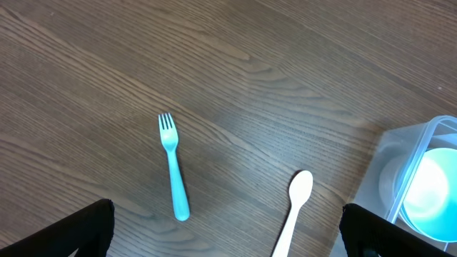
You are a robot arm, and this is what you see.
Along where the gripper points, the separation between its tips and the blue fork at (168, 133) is 9 in.
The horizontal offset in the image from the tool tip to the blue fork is 4 in to the left.
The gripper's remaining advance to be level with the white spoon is 8 in.
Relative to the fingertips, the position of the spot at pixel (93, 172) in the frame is higher.
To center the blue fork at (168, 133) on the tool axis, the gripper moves 4 in to the left and 3 in down.
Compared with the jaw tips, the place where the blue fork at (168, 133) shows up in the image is higher.
